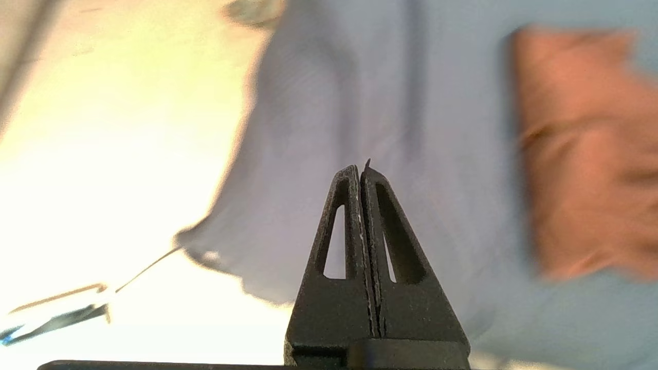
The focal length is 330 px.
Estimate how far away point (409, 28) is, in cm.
37.8
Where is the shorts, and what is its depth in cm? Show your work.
Position in the image: (585, 153)
Endpoints: (584, 30), (584, 274)
Apparent span = 274 - 30 = 244 px
Real span: about 28.2 cm
Depth = focal length * real span / apparent span = 330 * 28.2 / 244 = 38.1 cm
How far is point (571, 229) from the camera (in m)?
0.368
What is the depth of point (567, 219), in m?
0.363
